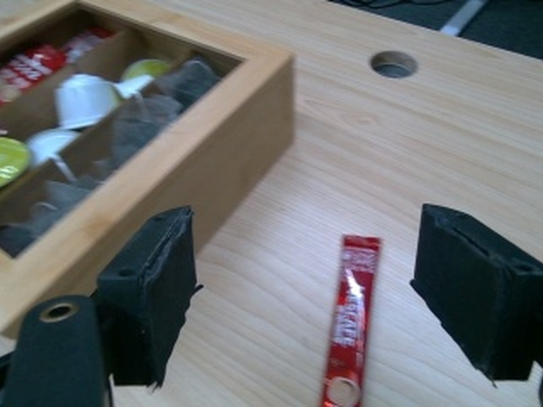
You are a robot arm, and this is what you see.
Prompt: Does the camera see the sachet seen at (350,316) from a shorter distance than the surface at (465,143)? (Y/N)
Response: Y

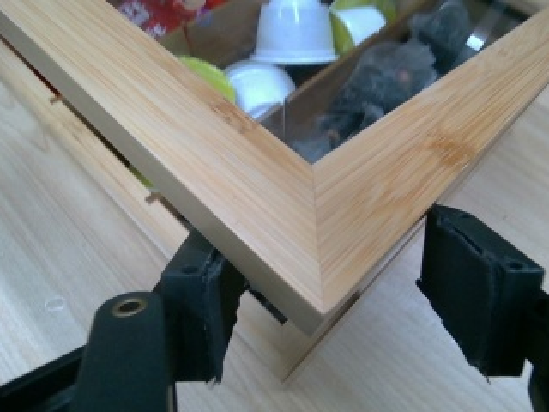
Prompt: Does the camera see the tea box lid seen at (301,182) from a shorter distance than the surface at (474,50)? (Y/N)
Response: Y

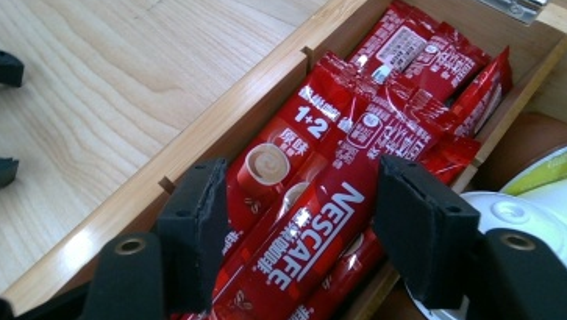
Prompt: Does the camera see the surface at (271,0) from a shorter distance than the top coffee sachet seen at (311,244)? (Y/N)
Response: N

